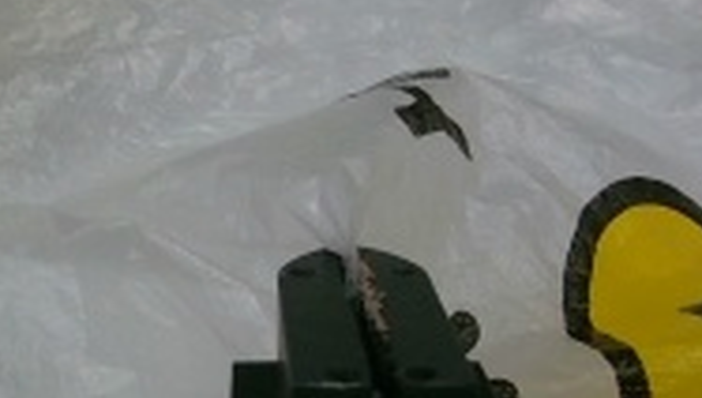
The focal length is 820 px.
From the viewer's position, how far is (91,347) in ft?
0.638

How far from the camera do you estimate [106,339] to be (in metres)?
0.194

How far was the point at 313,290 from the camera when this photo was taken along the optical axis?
102 millimetres

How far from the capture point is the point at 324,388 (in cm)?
7.9
